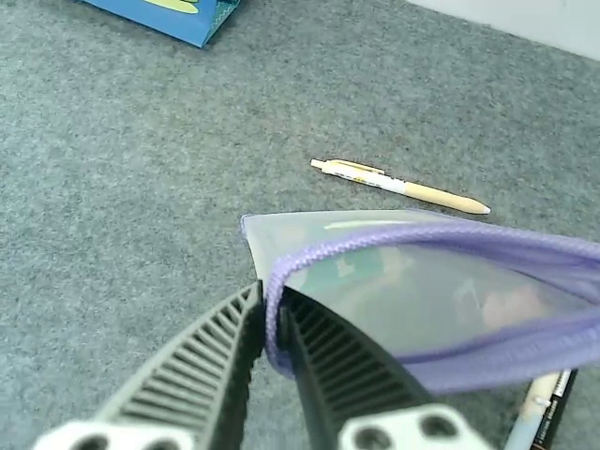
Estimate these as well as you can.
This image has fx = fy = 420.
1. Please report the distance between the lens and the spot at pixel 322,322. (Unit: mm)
110 mm.
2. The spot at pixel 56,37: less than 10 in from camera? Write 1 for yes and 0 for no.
0
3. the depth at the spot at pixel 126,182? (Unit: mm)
324 mm.
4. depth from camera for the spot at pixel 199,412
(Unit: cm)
8.2 cm.
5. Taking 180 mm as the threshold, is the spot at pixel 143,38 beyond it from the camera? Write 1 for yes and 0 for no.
1
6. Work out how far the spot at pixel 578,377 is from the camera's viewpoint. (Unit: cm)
28.7 cm.
